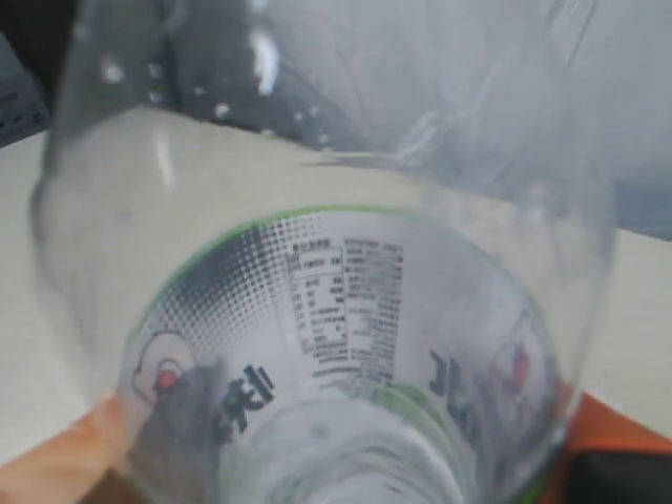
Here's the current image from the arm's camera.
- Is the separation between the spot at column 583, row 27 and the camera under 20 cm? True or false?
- False.
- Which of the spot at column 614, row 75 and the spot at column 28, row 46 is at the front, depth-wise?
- The spot at column 614, row 75.
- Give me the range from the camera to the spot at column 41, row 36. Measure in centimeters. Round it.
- ~166 cm.
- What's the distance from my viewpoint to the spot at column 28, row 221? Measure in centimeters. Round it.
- ~57 cm.
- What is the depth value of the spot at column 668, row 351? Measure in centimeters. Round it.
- ~36 cm.
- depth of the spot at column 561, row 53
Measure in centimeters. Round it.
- ~50 cm.
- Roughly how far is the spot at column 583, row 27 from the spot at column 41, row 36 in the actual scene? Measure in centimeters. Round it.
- ~171 cm.
